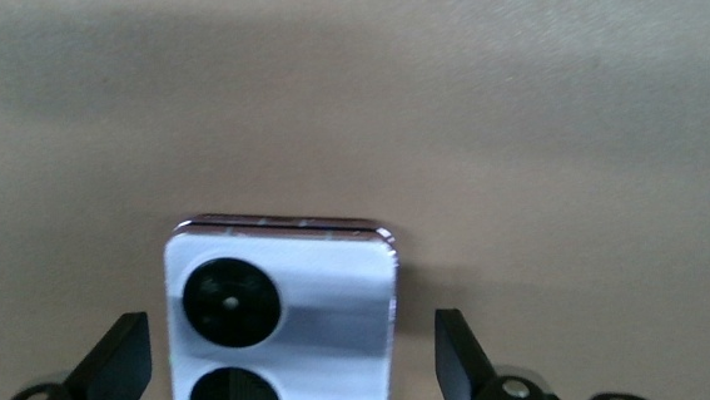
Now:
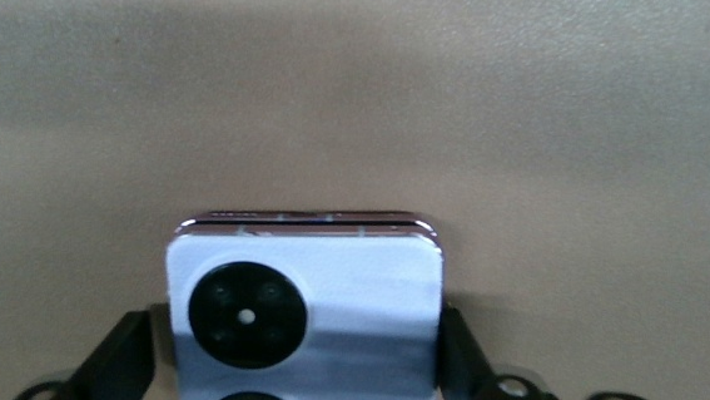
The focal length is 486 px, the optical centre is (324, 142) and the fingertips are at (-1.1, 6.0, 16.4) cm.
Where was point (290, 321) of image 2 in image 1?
[267, 309]
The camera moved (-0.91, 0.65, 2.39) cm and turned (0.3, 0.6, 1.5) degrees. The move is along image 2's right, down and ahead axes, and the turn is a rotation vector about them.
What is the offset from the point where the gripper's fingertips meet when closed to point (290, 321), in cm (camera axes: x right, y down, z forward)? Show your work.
Same point in image 1: (267, 309)
Lens distortion: small
Corrected for the turn = (267, 309) rotated by (-0.3, -0.6, -1.5) degrees = (266, 314)
Shift in x = 266 - 290 = -24 px
Pixels from centre = 266 - 324 = -58 px
Depth = (focal length * move right - pixels from centre * move ahead) / shift = (486 * (-0.91) - (-58) * 2.39) / (-24) = (-442.26 - (-138.62)) / (-24) = -303.64 / (-24) = 12.7 cm
Right of the camera = (x - centre x) * depth / focal length = (290 - 324) * 12.7 / 486 = -0.9 cm
Down from the camera = (y - centre y) * depth / focal length = (321 - 142) * 12.7 / 486 = 4.7 cm
From the fingertips = (right, down, depth) - fingertips = (-0.9, 4.7, 12.7) - (-1.1, 6.0, 16.4) = (0.2, -1.3, -3.7) cm
Between the fingers? maybe
